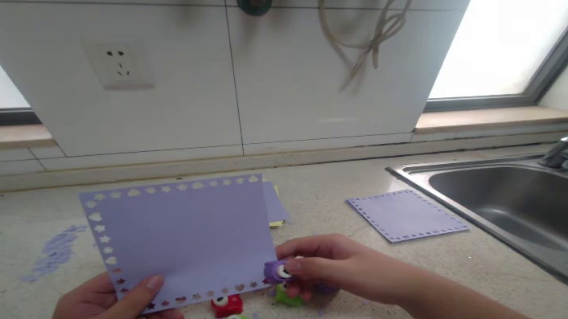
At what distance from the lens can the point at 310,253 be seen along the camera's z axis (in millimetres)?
233

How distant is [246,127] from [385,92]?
1.038 feet

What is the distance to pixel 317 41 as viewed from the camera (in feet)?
1.74

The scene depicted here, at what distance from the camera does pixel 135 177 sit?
557 mm

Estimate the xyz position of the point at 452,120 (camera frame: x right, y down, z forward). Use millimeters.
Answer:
(472, -139, 774)

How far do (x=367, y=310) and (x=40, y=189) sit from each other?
28.05 inches

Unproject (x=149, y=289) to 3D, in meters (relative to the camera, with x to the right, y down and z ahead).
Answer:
(-0.116, 0.147, 0.186)

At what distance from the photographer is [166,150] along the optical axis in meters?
0.55

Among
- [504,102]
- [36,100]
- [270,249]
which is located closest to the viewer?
[270,249]

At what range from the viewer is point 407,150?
71.9 cm

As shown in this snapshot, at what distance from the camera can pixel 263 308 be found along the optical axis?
24.2 cm

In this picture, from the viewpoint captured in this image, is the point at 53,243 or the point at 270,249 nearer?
the point at 270,249

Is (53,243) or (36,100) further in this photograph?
(36,100)

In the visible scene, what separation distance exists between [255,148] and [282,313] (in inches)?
17.88

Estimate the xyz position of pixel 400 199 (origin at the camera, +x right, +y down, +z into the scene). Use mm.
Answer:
(223, 103, 480)

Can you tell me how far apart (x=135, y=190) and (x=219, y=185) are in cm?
6.9

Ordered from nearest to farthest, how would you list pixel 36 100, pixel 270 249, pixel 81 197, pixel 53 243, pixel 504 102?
pixel 81 197
pixel 270 249
pixel 53 243
pixel 36 100
pixel 504 102

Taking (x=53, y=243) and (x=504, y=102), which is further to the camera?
(x=504, y=102)

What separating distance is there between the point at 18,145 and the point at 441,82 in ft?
4.05

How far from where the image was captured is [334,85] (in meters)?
0.57

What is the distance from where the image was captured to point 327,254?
8.73 inches

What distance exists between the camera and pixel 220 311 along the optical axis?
0.738ft

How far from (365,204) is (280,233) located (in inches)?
7.28
